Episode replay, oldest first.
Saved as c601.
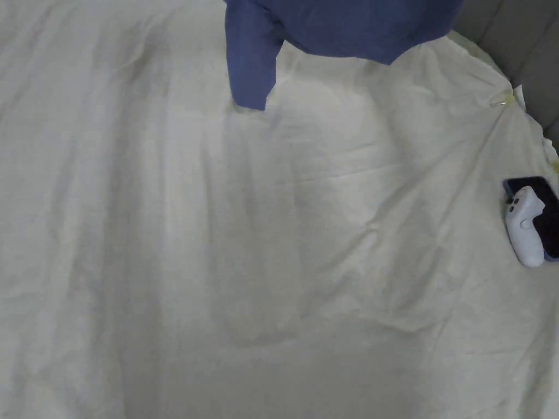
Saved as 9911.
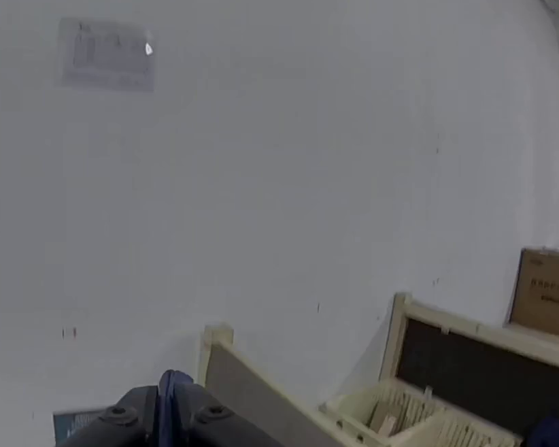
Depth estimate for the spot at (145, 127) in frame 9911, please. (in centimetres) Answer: 80.4 cm
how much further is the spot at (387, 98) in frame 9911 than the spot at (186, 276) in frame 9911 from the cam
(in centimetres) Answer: 38.9 cm
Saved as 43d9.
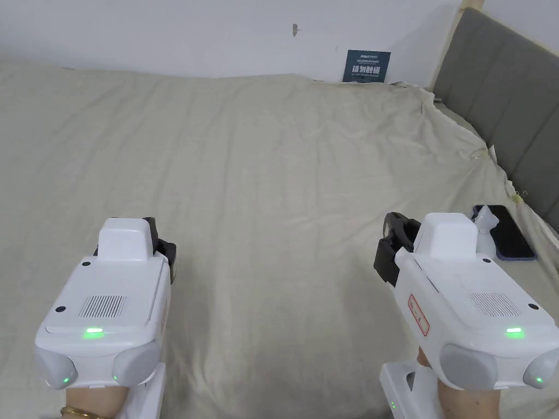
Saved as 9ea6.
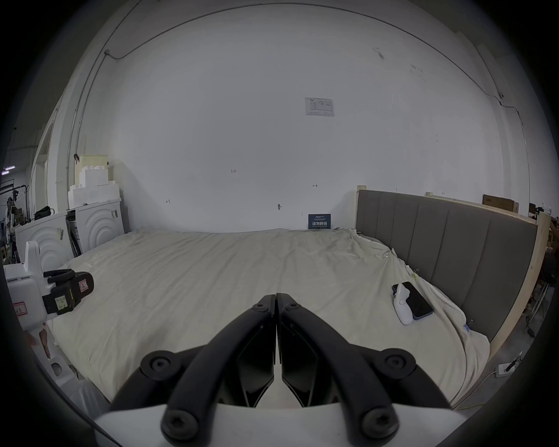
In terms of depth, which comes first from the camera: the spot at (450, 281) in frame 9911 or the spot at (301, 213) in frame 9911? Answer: the spot at (301, 213) in frame 9911
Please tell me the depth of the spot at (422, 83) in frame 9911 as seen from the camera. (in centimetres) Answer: 142.5 cm
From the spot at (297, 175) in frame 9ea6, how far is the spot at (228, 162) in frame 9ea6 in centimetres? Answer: 52.8 cm
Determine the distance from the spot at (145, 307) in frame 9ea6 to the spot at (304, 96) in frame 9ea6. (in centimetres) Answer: 153.9 cm
